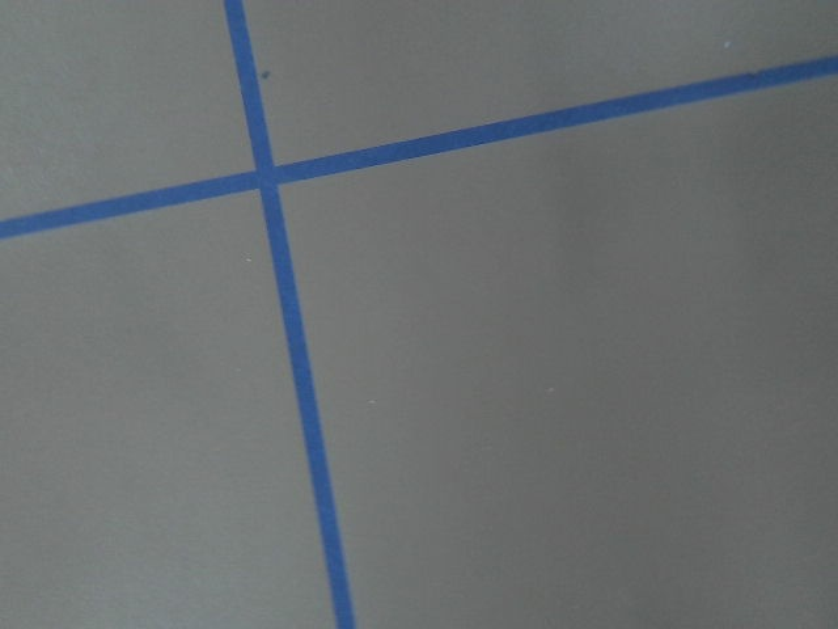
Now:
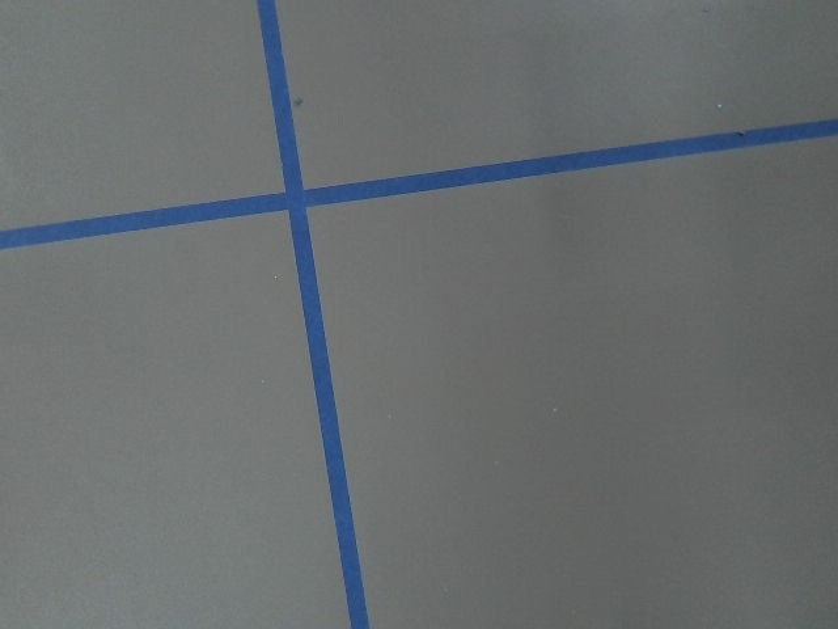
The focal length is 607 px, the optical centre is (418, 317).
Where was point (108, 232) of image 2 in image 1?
[77, 222]
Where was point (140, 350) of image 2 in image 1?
[114, 342]
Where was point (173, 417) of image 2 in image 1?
[150, 410]
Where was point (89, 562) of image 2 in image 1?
[72, 562]
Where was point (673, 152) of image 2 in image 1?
[676, 101]
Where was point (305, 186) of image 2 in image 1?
[276, 163]
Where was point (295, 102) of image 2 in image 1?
[262, 76]
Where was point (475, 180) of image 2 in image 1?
[457, 145]
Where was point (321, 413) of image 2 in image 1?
[301, 401]
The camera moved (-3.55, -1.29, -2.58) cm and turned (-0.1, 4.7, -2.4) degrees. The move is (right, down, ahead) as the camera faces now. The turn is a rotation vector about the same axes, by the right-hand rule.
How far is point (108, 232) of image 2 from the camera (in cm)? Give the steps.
Same point in image 1: (77, 222)
Lens distortion: small
With the camera's turn undone = (77, 222) rotated by (0.1, -4.7, 2.4) degrees = (13, 200)
Disparity in x = 13 − 108 = -95 px
Pixels from centre = 13 − 418 = -405 px
Depth = (focal length × move right − pixels from centre × move ahead) / disparity = (607 × (-3.55) − (-405) × (-2.58)) / (-95) = (-2154.85 − 1044.9) / (-95) = -3199.75 / (-95) = 33.7 cm
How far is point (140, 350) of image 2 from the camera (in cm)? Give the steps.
Same point in image 1: (114, 342)
Lens distortion: small
With the camera's turn undone = (114, 342) rotated by (0.1, -4.7, 2.4) degrees = (48, 328)
Disparity in x = 48 − 140 = -92 px
Pixels from centre = 48 − 418 = -370 px
Depth = (focal length × move right − pixels from centre × move ahead) / disparity = (607 × (-3.55) − (-370) × (-2.58)) / (-92) = (-2154.85 − 954.6) / (-92) = -3109.45 / (-92) = 33.8 cm
